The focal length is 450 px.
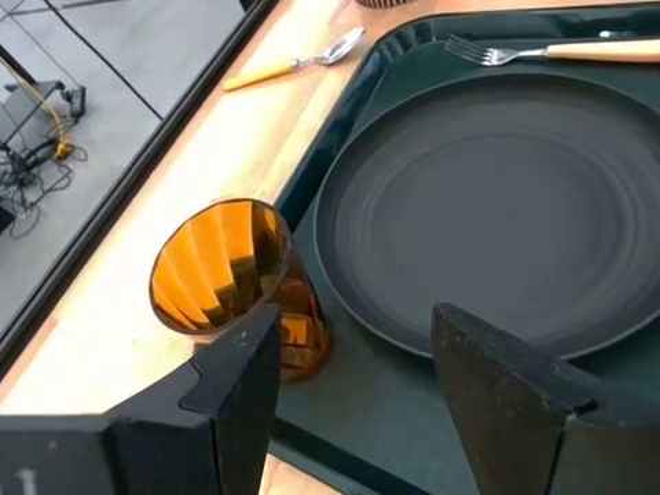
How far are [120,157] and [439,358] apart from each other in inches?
105.70

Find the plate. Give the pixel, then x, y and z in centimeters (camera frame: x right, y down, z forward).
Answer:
[528, 206], at (15.0, -3.1, 34.2)

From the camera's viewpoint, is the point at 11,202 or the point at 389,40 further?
the point at 11,202

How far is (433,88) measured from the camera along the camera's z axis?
41.3 centimetres

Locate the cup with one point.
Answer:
(228, 281)

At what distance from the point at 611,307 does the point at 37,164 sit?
3.18 meters

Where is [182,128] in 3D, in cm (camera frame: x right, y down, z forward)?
(-18.9, -15.2, 56.0)

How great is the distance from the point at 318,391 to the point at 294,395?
18 mm

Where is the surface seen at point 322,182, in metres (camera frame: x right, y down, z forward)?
(-0.008, -0.064, 0.437)

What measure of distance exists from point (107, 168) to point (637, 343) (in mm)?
2622

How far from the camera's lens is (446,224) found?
0.35 meters

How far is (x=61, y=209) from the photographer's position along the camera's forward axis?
2.34 meters

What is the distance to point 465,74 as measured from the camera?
0.46m

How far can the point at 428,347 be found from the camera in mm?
297

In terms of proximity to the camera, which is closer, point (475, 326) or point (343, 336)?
point (475, 326)

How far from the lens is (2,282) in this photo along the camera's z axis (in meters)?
2.15

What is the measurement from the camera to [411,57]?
0.50 meters

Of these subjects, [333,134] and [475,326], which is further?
[333,134]

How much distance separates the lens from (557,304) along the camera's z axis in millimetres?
295
